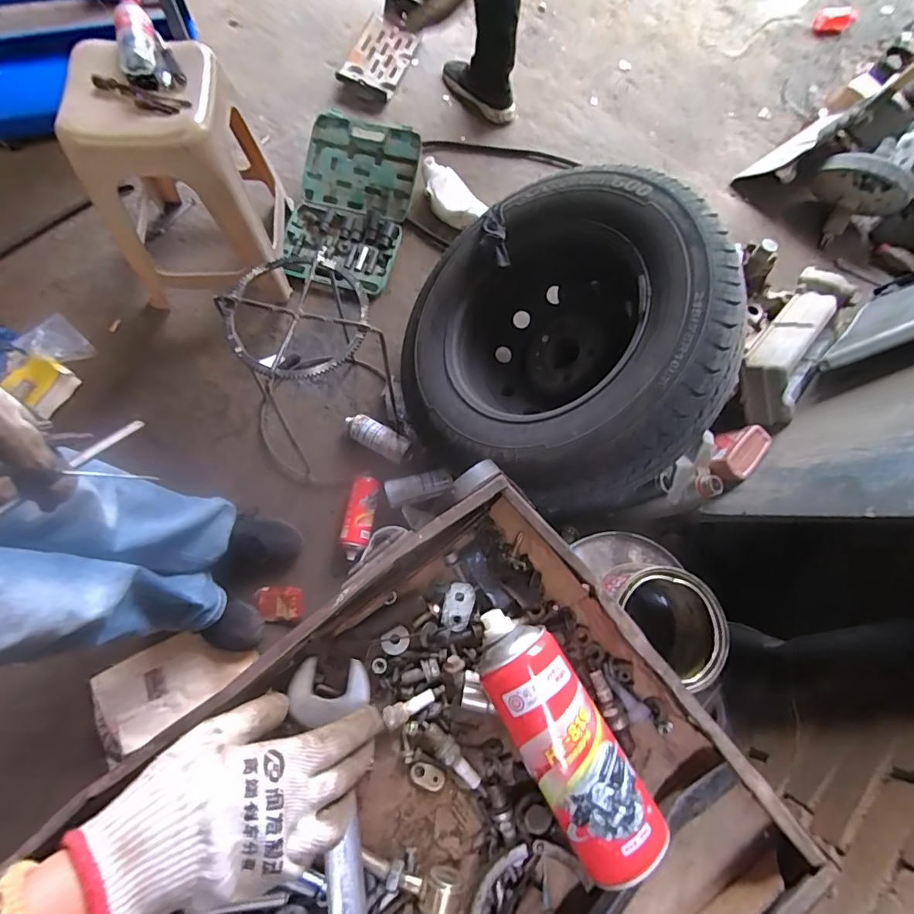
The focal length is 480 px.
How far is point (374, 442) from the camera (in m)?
1.148
